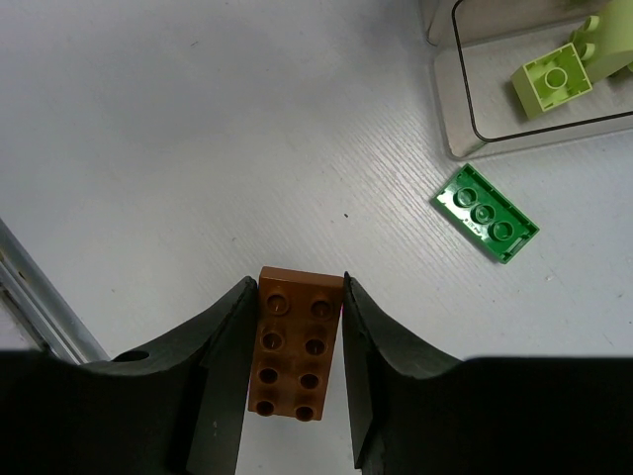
Input: In image terms, which way, right or left, should the gripper shift to go from the orange-brown lego located at <300, 302> over to the green lego located at <482, 213>?
Output: right
Input: Poking the green lego located at <482, 213> so it moves toward the image's vertical centre line: right or left side?
Output: right
Input: A shout from the camera bounces off each object. Which of the orange-brown lego located at <300, 302> or the green lego located at <482, 213> sends its echo back slower?
Output: the green lego
Input: If a horizontal line sweeps down the photo from its top edge, which would it touch first, the orange-brown lego located at <300, 302> or the green lego located at <482, 213>?
Output: the green lego
